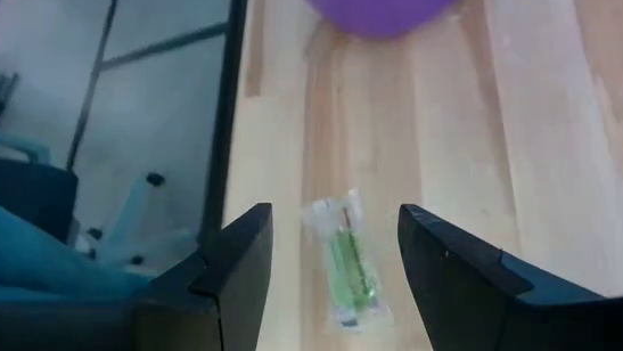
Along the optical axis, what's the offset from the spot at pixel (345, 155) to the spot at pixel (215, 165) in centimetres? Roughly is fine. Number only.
5

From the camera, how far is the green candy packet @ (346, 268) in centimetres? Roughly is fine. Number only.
22

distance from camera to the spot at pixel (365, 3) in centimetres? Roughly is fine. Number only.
21

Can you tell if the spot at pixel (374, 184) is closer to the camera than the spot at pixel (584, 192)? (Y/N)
N.

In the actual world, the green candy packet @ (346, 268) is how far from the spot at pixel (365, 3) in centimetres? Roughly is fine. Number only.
15

